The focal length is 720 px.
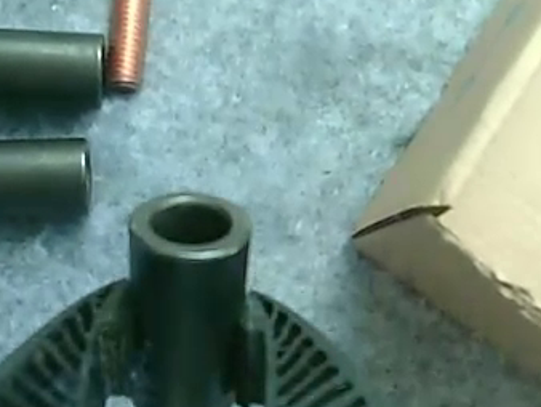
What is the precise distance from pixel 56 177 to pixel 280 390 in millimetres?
80

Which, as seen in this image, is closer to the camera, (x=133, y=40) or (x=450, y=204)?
(x=450, y=204)

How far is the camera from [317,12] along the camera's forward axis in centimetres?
19.1

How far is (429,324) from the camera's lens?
7.15 inches

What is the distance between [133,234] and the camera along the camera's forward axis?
0.365 feet

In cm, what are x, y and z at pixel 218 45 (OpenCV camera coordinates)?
(-1.3, -4.1, 18.5)

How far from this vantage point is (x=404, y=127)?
0.19 meters

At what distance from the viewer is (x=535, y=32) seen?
14.2 cm

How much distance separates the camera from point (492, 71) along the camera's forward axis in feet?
0.50

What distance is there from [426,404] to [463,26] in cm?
10.0

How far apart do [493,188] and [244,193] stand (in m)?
0.07

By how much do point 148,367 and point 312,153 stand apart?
0.08 m

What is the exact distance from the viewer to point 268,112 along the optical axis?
18.4 cm

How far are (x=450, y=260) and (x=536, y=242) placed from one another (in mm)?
58

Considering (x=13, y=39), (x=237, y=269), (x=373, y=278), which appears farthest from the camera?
(x=373, y=278)

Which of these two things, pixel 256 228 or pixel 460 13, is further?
pixel 460 13

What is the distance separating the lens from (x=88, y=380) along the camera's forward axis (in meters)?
0.10

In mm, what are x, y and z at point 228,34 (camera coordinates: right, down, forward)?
(-11, -44, 186)

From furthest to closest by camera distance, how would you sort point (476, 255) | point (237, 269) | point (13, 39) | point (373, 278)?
point (373, 278), point (13, 39), point (476, 255), point (237, 269)

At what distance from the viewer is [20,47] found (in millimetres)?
160

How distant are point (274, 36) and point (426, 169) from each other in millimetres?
61

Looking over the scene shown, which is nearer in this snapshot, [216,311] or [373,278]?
[216,311]

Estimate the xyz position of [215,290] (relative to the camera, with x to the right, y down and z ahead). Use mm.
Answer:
(-8, 13, 110)
